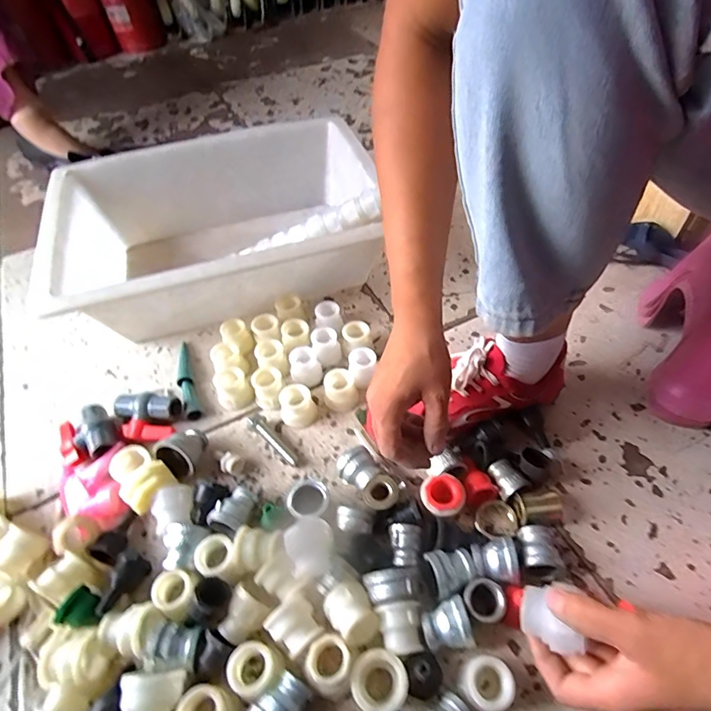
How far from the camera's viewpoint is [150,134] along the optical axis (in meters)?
1.062

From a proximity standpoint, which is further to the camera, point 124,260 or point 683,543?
point 124,260

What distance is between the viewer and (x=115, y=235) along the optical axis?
0.768 m

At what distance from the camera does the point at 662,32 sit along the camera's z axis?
0.202m

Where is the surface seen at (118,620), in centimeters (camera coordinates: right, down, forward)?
(-20.3, 22.9, 39.7)

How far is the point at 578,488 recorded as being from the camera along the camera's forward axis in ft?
1.558

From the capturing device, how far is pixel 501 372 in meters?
0.464

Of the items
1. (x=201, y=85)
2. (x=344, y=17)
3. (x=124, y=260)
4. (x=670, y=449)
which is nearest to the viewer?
(x=670, y=449)

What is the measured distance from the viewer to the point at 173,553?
0.434 m

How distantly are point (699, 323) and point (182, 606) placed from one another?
1.918ft

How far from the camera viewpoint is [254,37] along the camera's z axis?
1.414m

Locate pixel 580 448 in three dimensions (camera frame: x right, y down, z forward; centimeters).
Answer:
(25.8, 10.7, 50.3)

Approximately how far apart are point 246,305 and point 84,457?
27.1 cm

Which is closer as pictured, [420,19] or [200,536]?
[420,19]

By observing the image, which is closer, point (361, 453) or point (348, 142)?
point (361, 453)

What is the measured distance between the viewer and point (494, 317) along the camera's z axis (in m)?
0.346

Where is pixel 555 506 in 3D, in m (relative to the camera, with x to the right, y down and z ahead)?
(0.198, 0.150, 0.434)

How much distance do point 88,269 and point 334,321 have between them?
15.32 inches

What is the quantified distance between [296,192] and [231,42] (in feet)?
2.885

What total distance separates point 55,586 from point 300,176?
674mm

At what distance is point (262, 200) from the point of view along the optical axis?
816 mm

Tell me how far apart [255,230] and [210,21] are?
3.274 ft

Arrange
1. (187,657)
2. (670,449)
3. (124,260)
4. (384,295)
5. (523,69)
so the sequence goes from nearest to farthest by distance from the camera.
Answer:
1. (523,69)
2. (187,657)
3. (670,449)
4. (384,295)
5. (124,260)
